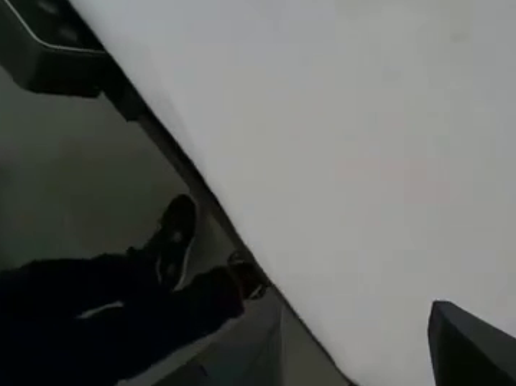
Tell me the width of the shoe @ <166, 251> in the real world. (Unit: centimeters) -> Around 10.2 cm.
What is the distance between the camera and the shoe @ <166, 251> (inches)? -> Around 46.7 in.
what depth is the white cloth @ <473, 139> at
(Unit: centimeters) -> Around 18.9 cm.
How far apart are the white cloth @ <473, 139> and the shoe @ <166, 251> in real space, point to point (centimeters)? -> Around 109.3 cm.
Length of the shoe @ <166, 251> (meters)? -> Around 0.224 m.
